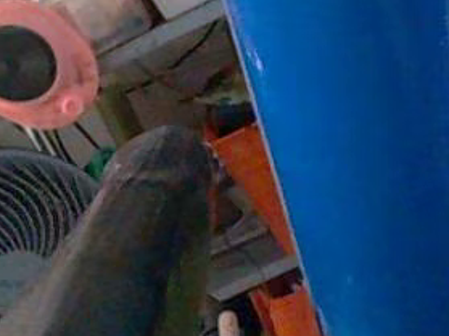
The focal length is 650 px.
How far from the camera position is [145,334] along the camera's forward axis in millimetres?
63

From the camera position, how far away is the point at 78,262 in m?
0.066

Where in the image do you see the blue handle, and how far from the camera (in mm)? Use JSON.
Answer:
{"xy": [346, 76], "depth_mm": 54}

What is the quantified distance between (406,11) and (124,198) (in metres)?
0.039

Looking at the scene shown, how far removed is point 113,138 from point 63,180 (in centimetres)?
40.6

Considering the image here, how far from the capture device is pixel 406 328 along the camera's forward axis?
60 millimetres

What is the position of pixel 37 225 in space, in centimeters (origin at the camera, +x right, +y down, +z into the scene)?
(-18.7, 5.8, 68.1)

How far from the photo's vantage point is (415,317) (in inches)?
2.36

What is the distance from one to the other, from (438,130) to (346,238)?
0.013 metres

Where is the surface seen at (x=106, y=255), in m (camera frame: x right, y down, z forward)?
(-0.012, 0.009, 0.067)

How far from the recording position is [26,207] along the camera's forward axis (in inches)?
26.51

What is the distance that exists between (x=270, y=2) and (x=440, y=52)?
15mm

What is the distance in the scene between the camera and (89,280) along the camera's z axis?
0.211 ft

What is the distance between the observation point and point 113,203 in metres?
0.074

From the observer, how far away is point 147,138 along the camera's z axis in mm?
90
